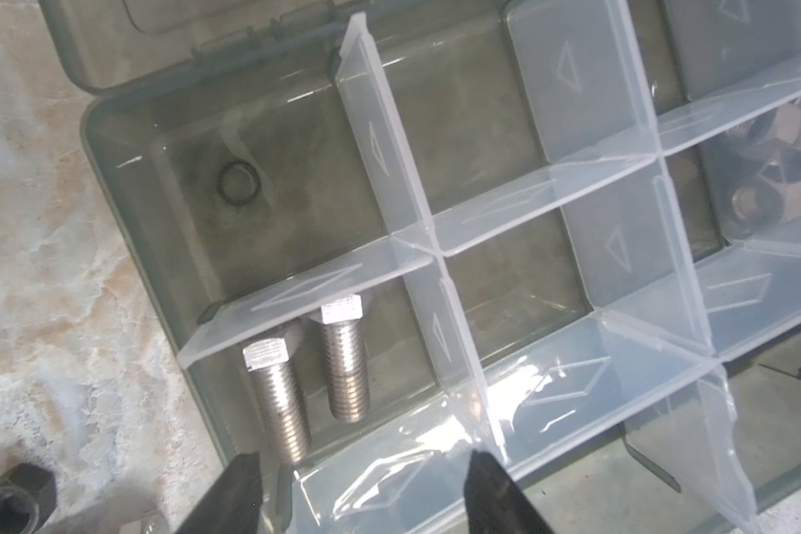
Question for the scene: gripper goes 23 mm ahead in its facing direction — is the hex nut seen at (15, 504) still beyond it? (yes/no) Yes.
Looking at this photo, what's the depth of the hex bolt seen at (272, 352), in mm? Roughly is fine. Approx. 144 mm.
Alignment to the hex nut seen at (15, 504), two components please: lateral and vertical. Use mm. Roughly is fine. Left: 124 mm, down: 64 mm.
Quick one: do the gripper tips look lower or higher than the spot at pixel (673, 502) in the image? Higher.
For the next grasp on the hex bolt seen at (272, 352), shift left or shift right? Left.
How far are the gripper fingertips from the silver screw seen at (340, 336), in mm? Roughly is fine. Approx. 63 mm.
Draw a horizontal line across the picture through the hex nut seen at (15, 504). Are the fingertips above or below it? Above.
